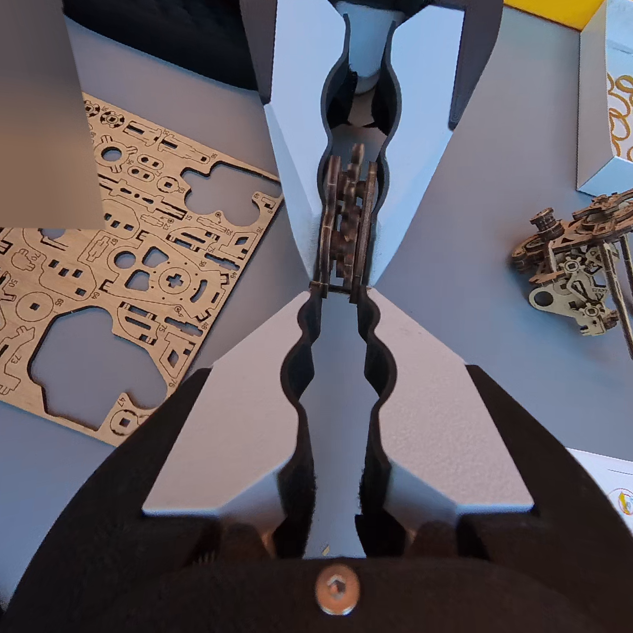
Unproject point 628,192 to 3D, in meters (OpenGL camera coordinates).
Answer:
(0.160, 0.064, -0.184)

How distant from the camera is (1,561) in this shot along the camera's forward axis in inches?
6.15

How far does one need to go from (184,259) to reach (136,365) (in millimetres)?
60

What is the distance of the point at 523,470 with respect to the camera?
0.218 ft

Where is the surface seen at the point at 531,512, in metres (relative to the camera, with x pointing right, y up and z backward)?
(0.036, -0.033, -0.060)

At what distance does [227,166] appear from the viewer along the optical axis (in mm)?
236

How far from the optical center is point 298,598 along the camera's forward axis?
4.9cm

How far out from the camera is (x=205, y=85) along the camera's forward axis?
25.7cm

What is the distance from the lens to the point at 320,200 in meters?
0.14

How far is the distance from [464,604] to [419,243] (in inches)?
8.21

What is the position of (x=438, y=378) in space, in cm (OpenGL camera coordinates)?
(2.9, -1.5, -8.8)

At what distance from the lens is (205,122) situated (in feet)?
0.81

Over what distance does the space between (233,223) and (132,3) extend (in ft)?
0.52

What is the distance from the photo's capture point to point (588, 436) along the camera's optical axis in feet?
0.65

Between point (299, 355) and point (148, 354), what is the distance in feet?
0.39

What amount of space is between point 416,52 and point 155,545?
6.46 inches

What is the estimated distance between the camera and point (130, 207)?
217mm
